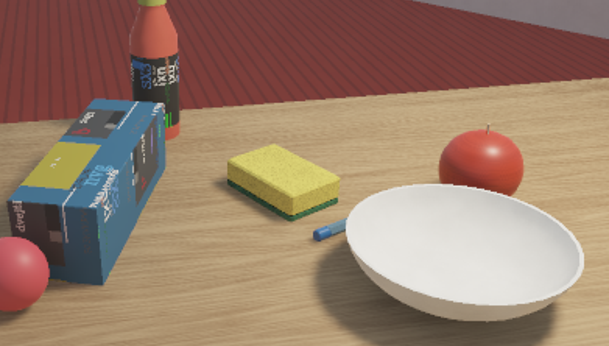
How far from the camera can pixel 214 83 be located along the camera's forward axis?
9.069ft

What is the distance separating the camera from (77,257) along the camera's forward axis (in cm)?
58.8

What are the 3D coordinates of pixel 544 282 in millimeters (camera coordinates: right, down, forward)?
(183, 86, 616)

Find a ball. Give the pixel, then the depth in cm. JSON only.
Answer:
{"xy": [10, 273], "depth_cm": 53.1}

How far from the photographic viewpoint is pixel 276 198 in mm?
711

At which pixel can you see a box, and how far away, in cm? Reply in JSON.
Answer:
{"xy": [92, 189], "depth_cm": 59.2}

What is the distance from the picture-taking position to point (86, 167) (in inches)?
24.63

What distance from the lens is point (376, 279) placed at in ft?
1.879

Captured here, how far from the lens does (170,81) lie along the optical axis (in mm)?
828

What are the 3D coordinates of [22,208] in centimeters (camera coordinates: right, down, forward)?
(-21.9, 2.7, 57.1)

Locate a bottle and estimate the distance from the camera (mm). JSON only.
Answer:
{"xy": [156, 56], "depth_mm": 807}

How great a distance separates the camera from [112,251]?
618mm

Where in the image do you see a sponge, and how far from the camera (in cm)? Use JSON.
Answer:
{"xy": [282, 181], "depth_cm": 71.7}

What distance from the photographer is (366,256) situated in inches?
24.78
